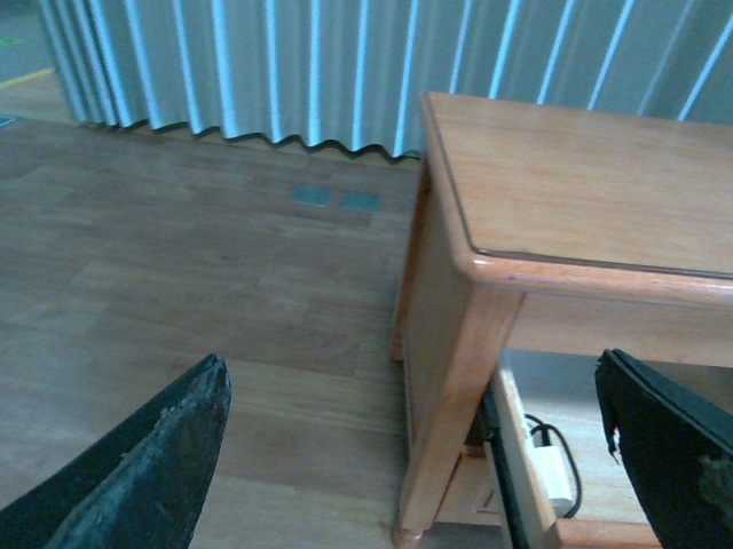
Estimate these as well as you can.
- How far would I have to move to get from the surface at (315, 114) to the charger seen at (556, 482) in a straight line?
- 171.1 cm
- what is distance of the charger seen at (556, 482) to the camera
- 35.4 cm
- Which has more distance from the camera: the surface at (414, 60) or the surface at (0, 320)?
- The surface at (414, 60)
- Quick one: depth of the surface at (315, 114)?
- 181.6 cm
